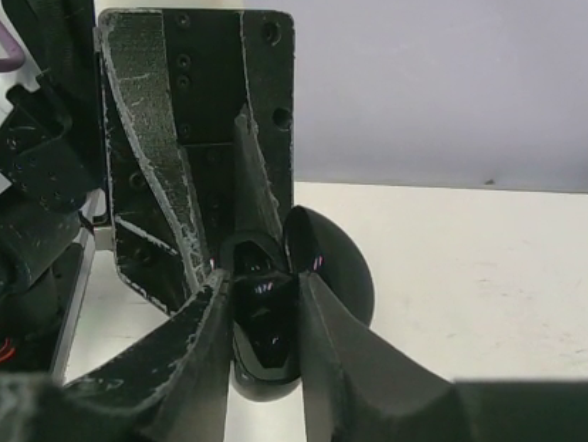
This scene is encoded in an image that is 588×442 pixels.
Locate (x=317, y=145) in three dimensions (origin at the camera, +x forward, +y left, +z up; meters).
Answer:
(0.761, -0.031, 0.103)

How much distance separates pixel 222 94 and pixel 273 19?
34mm

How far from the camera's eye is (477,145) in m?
0.79

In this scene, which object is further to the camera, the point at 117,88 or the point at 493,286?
the point at 493,286

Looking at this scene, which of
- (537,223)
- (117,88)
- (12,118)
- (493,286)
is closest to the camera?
(117,88)

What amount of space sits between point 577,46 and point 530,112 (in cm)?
9.9

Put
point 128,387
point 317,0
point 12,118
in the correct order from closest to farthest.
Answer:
point 128,387 < point 12,118 < point 317,0

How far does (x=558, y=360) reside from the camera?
20.74 inches

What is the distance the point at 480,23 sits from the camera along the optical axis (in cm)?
67.0

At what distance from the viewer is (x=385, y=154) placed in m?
0.78

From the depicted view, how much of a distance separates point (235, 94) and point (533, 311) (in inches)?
18.42

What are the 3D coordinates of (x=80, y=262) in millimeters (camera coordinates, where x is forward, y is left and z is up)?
(537, 211, -41)

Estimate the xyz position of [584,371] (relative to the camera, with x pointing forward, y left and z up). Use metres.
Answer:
(0.520, -0.269, -0.139)

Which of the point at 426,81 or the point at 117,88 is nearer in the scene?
the point at 117,88

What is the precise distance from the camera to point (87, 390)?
0.07 metres

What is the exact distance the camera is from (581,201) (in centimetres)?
74.2

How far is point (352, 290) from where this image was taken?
0.471 feet

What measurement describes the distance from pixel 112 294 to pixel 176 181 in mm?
374

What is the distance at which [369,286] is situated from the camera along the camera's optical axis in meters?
0.15

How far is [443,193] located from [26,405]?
71.4 cm

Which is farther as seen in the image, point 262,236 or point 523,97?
point 523,97

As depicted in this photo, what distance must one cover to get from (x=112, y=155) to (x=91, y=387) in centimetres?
14.3

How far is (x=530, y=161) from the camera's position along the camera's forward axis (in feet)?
2.67
